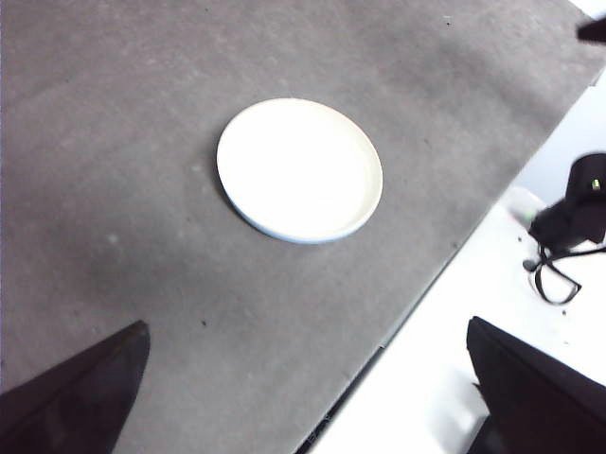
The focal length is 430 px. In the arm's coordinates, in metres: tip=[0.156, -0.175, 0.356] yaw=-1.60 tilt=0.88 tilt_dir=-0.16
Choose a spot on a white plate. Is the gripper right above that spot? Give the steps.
White plate: pixel (301, 175)
Where the gripper would land: (257, 427)
Error right in the image ≈ 0.037 m
Error up in the image ≈ 0.285 m
Image right, in the arm's axes = (cos(yaw), sin(yaw)) = (cos(-1.60), sin(-1.60)) = (-0.029, -1.000)
Image up, in the arm's axes = (-sin(yaw), cos(yaw)) = (1.000, -0.029)
Move = error right × image right + error up × image up = 0.037 × (-0.029, -1.000) + 0.285 × (1.000, -0.029) = (0.284, -0.045) m
Target = tip + move = (0.156, -0.175) + (0.284, -0.045) = (0.440, -0.220) m
Distance to move = √(0.284² + (-0.045)²) = 0.288 m
Lined up (within 0.02 m)? 0.288 ≥ 0.02, so no
